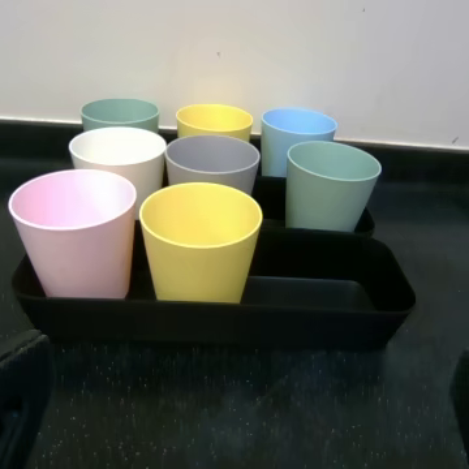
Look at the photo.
<question>A card covers exactly one half of the image, right or left. Which half must it be if the pink cup located at (73, 206) is hidden?</question>
<answer>left</answer>
<question>For someone behind the camera facing the same way, is the black tray located at (327, 297) on their left-hand side?</question>
<answer>no</answer>
